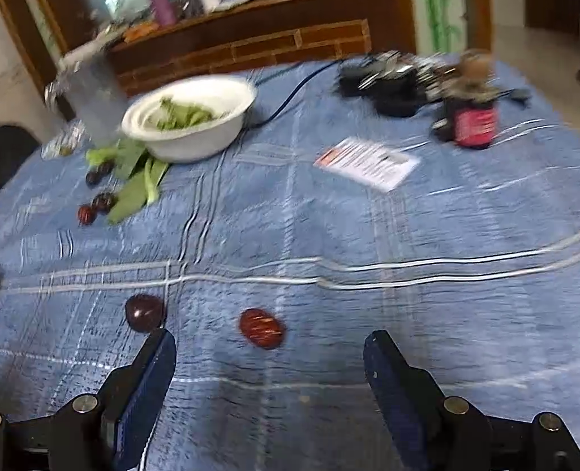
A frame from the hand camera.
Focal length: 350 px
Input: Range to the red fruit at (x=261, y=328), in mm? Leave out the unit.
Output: 190
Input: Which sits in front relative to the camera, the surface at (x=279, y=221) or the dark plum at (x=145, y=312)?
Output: dark plum at (x=145, y=312)
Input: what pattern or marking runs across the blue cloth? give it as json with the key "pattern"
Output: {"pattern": "thin white lines"}
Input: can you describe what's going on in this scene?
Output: a gripper is reaching over a table covered with a blue cloth, with a couple of small round fruit-like things near its fingers. further back there's a bowl, some green leaves, a printed card and a few other bits and pieces.
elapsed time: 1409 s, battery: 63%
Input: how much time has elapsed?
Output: 1409 seconds have elapsed.
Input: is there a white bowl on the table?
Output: yes, there's a white bowl towards the back left.
